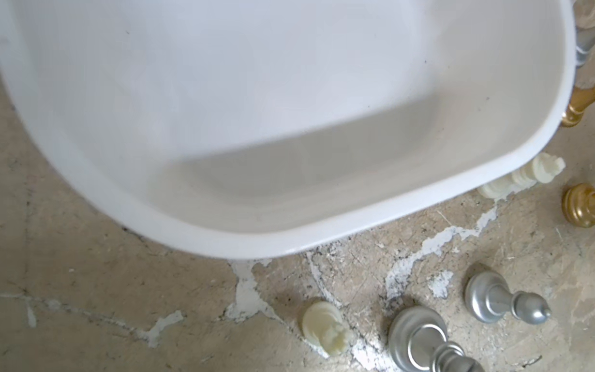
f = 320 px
Work out how far point [297, 114] is from the camera's viewpoint. Measure in cm.
I'd estimate 15.2 cm.
From the camera's point of view, is point [185, 359] or point [537, 371] farther away?
I think point [537, 371].
point [37, 207] further than 27 cm from cam
(Y/N)
N
